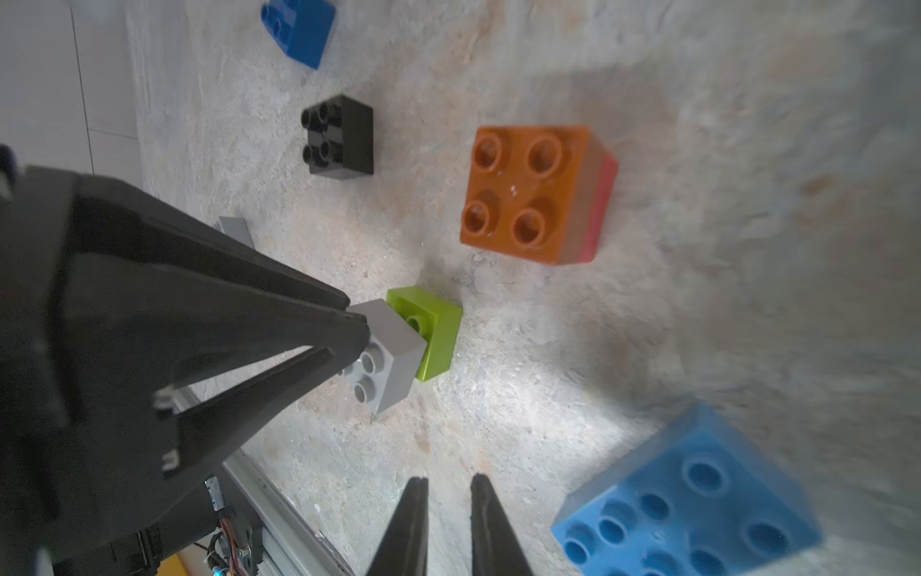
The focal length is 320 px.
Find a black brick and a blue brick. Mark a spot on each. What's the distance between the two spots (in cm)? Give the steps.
Black brick: pixel (339, 135), depth ≈ 16.5 cm
Blue brick: pixel (299, 30), depth ≈ 18.2 cm
Offset across the image ≈ 6.9 cm
Depth offset = 18.2 - 16.5 = 1.7 cm
Distance = √(offset across the image² + depth offset²) = √(6.9² + 1.7²) = 7.1 cm
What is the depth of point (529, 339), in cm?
13.5
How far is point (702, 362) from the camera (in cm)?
10.1
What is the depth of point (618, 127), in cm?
10.7
